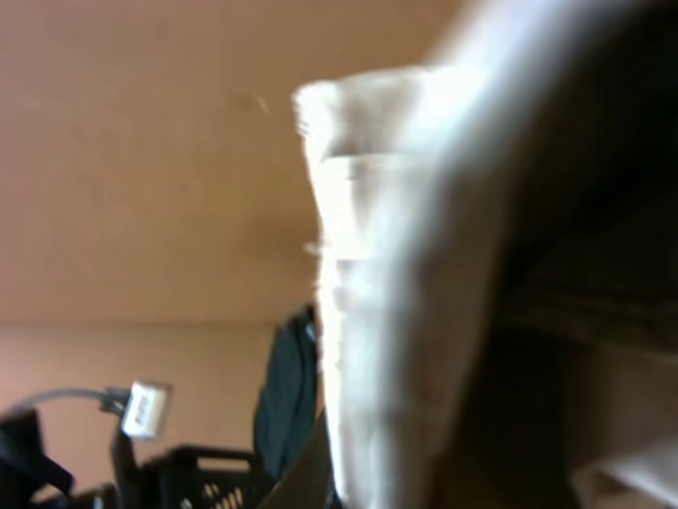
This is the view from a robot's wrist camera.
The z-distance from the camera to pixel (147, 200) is 41 cm.
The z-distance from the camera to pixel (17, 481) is 33 cm.
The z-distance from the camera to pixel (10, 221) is 45 cm.
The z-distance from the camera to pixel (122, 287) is 67 cm.
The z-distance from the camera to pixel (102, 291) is 69 cm.
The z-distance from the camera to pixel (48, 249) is 52 cm.
